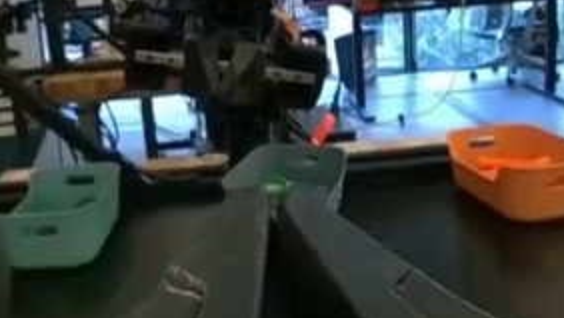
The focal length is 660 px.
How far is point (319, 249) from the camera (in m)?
0.081
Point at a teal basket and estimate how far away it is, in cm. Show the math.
Location: (283, 165)
Opposite edges: (241, 163), (342, 178)
Size in pixels = sqrt((342 - 241)^2 + (178 - 163)^2) = 102 px
Real size ≈ 11.1 cm
Distance from the camera = focal length * real size / size in pixels = 660 * 11.1 / 102 = 71.8 cm
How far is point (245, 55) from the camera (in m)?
0.578
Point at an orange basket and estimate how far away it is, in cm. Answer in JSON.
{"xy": [527, 171], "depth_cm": 60.7}
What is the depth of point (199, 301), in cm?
6.7
